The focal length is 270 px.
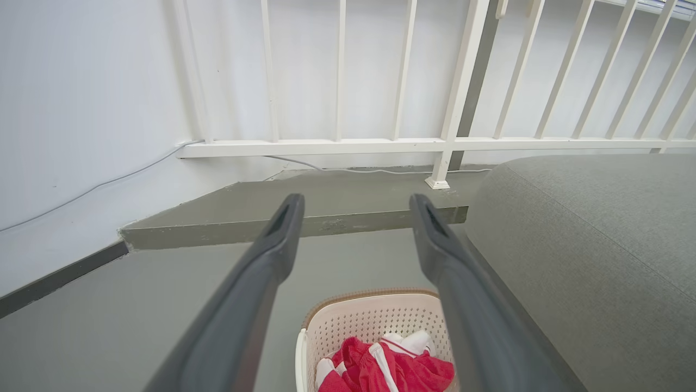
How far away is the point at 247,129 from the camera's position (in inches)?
36.43

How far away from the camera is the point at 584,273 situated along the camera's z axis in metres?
0.404

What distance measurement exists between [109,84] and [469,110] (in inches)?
45.61

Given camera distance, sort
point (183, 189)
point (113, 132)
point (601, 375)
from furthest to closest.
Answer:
point (183, 189) > point (113, 132) > point (601, 375)

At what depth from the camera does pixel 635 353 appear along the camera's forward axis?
0.326m

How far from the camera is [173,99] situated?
69.8 centimetres

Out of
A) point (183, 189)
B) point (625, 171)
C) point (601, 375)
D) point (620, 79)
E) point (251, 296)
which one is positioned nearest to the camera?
point (251, 296)

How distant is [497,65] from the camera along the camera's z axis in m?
1.010

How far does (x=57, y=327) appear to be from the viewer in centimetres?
53.0

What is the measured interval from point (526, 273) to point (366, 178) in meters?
0.633

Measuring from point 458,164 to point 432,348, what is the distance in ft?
2.749

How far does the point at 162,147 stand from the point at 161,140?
0.022m

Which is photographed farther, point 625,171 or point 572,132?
point 572,132

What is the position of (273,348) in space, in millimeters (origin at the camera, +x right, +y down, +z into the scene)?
(-149, 329, 529)

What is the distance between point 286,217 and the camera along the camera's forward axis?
3.64 inches

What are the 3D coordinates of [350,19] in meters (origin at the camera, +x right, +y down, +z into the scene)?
(0.012, -0.555, 0.882)

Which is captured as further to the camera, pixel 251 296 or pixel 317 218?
pixel 317 218

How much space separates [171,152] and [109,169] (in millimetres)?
150

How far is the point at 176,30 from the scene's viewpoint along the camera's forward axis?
64.4cm

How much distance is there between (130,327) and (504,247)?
0.827 meters

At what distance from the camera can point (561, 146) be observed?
1006 millimetres

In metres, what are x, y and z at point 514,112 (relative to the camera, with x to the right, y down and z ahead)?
(0.651, -0.283, 1.019)
